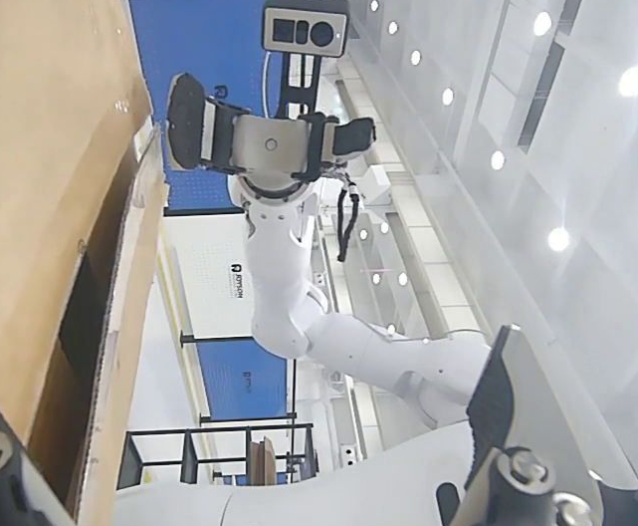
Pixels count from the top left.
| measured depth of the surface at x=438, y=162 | 6.86 m. |
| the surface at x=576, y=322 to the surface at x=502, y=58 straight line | 3.10 m. |
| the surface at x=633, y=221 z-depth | 4.58 m. |
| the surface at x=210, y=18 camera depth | 2.73 m. |
